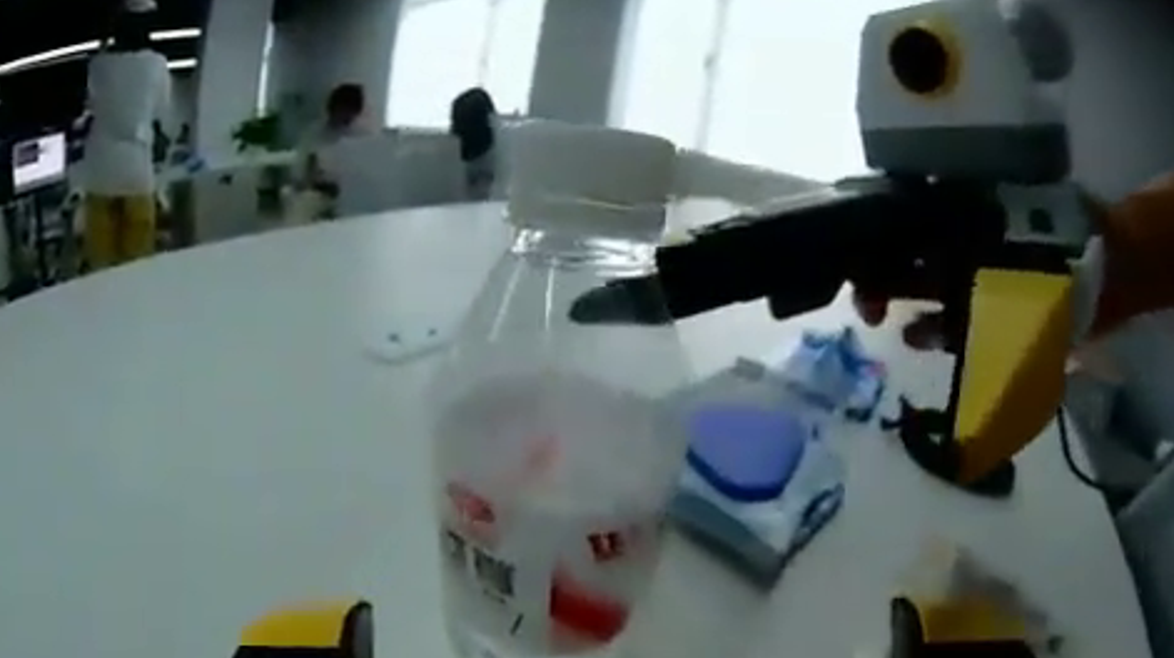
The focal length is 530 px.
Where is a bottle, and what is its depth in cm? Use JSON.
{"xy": [557, 427], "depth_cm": 9.4}
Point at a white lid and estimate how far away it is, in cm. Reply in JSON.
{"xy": [601, 180], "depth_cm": 8.6}
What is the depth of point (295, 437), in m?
0.28
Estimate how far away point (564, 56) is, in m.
2.79
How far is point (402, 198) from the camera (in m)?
1.52
